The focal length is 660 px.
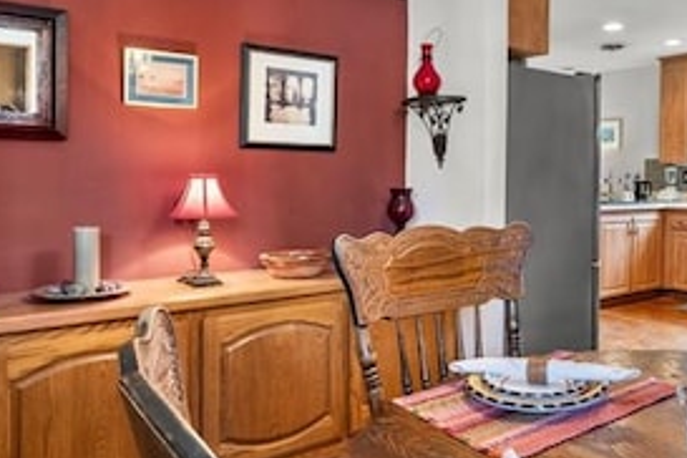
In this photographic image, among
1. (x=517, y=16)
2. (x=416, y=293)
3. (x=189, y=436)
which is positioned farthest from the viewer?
(x=517, y=16)

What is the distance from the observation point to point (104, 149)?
9.09ft

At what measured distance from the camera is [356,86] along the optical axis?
329 centimetres

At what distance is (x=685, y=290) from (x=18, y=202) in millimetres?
5230

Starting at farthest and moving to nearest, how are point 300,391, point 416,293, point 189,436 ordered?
point 300,391 → point 416,293 → point 189,436

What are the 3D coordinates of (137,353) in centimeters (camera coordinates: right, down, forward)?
(-19, 12, 71)

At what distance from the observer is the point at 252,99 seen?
3.04 meters

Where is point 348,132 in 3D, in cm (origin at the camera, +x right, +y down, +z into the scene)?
(5, -49, 330)

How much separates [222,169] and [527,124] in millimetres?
1456

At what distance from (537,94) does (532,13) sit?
43 centimetres

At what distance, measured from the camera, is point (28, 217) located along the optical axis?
2.67 meters

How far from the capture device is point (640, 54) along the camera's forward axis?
6294mm

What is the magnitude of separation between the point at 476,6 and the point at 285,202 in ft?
4.21

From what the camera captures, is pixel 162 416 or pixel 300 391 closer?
pixel 162 416

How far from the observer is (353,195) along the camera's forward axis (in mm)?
3332

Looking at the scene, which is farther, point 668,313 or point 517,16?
point 668,313

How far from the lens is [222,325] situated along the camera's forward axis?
98.8 inches

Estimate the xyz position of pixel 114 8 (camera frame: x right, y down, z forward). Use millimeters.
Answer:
(-845, -868, 2739)

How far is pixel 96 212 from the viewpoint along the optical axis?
9.13 ft

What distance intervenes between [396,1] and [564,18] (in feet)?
7.35

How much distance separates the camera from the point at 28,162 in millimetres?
2655

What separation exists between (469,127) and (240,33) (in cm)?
111

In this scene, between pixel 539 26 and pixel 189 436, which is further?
pixel 539 26
